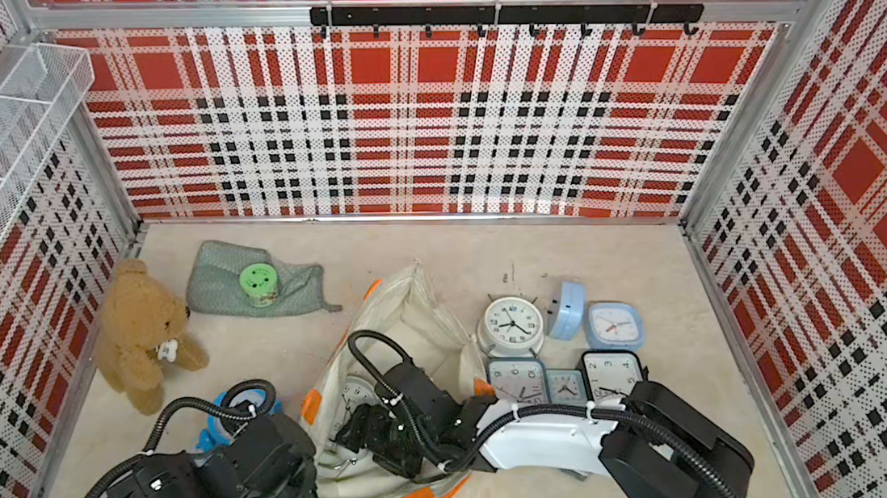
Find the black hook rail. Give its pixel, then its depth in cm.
(640, 15), 90.6 cm
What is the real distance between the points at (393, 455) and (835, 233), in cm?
72.8
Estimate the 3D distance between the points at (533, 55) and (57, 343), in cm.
94.8
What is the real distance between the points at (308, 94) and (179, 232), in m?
0.42
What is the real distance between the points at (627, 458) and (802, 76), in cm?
81.1
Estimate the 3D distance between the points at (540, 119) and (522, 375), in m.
0.48
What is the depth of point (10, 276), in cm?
88.7
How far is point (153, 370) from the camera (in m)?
0.87
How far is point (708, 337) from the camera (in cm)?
106.0
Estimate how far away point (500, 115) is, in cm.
109.3
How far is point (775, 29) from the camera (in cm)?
95.0
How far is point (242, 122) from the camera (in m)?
1.09
